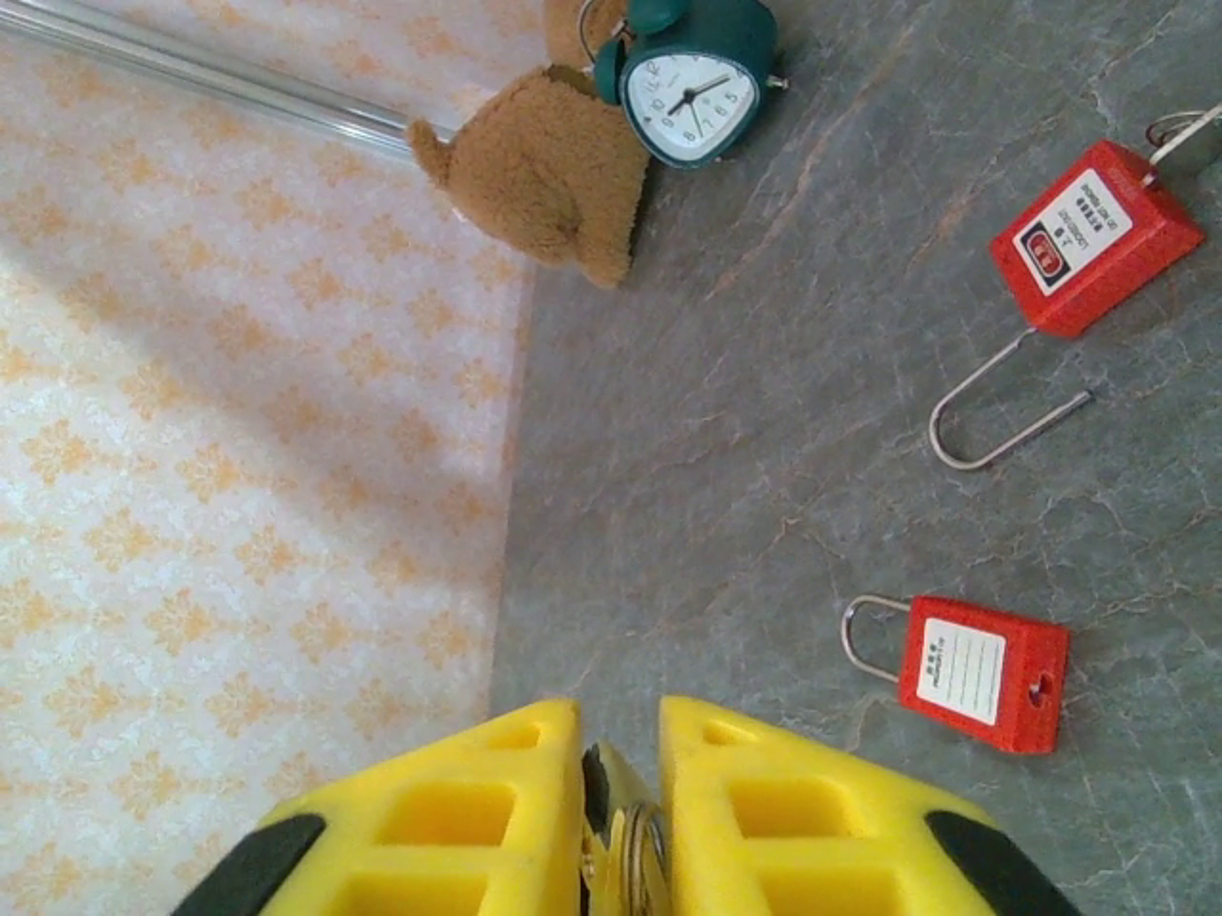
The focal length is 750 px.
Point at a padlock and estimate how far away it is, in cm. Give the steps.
Pixel: (982, 668)
Opposite edges: (939, 719), (966, 604)
Span in the image = √((966 - 939)² + (719 - 604)²) = 118 px
Actual span ≈ 3.8 cm
Depth = focal length · actual span / span in the image = 750 · 3.8 / 118 = 24.2 cm
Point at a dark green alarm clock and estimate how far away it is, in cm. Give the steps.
Pixel: (690, 81)
Opposite edges: (596, 83), (783, 83)
Span in the image = 783 - 596 = 187 px
Actual span ≈ 10.7 cm
Depth = focal length · actual span / span in the image = 750 · 10.7 / 187 = 42.9 cm
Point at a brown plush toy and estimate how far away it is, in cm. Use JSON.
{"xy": [545, 170], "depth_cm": 51.9}
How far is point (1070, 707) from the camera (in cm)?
22.3
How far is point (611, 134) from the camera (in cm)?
51.7
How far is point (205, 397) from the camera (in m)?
0.719
